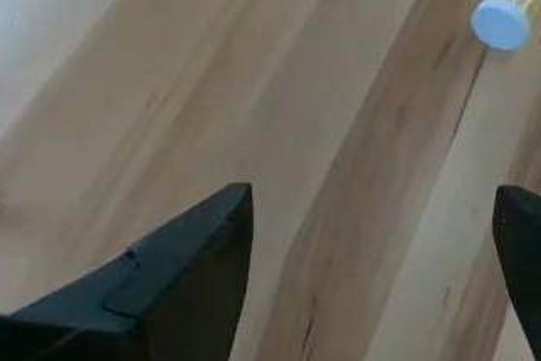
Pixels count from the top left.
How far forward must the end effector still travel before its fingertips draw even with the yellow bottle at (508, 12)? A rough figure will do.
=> 15 centimetres.
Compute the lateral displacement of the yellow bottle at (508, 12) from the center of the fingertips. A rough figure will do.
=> 7 centimetres to the right to line up with the yellow bottle at (508, 12).
